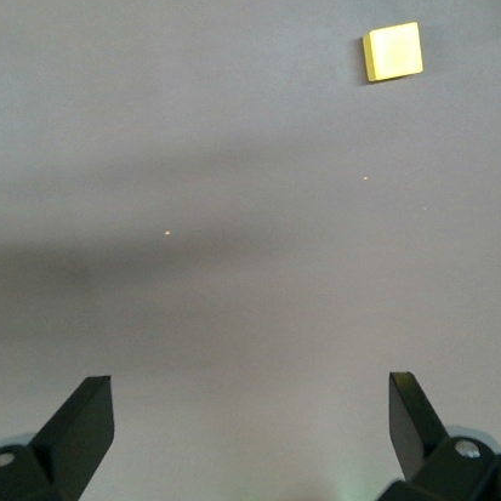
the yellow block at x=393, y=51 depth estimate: 47.7 cm
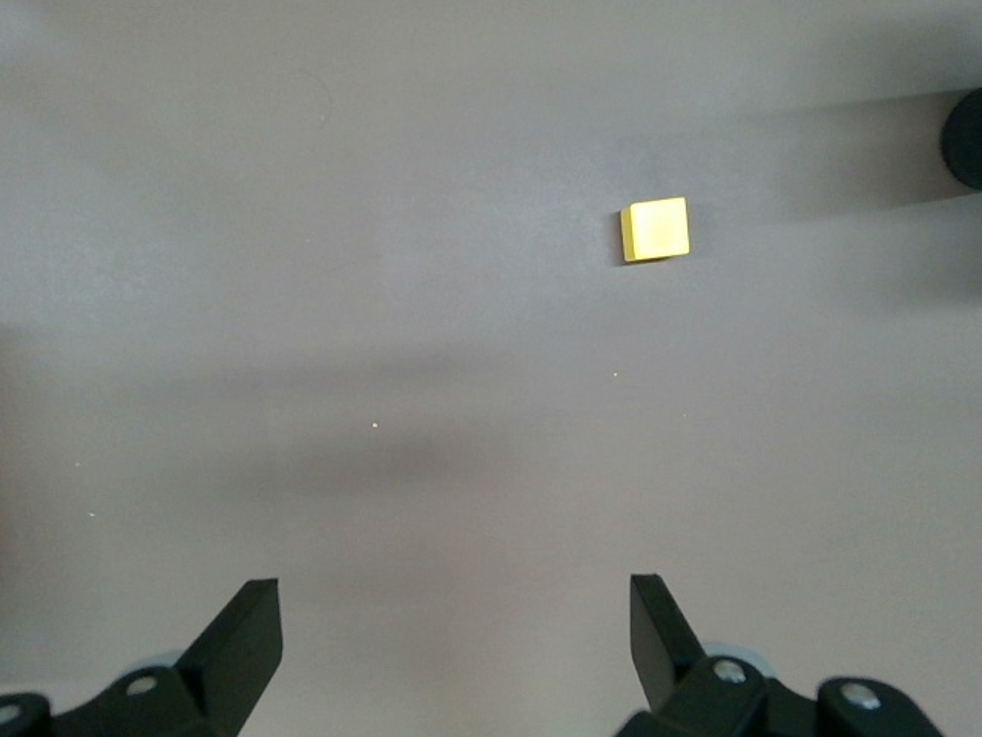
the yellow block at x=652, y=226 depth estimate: 52.5 cm
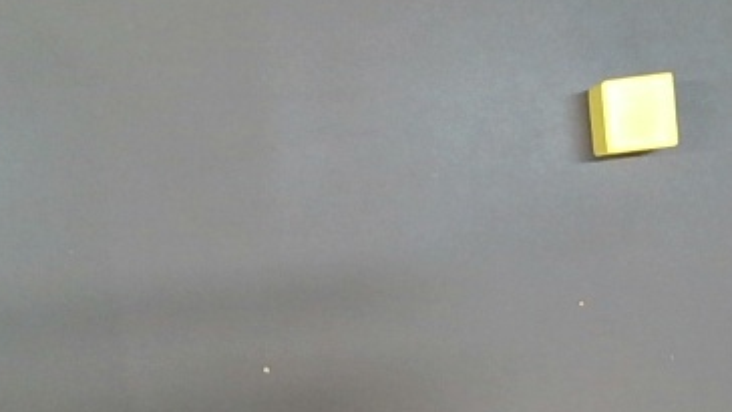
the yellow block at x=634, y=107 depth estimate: 52.6 cm
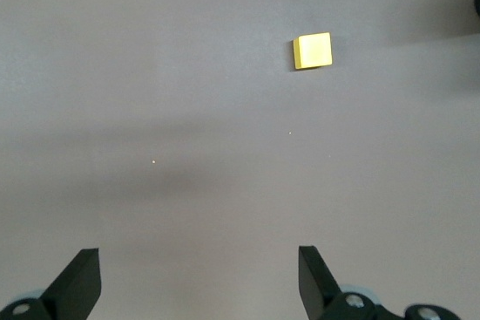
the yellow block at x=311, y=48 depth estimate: 52.6 cm
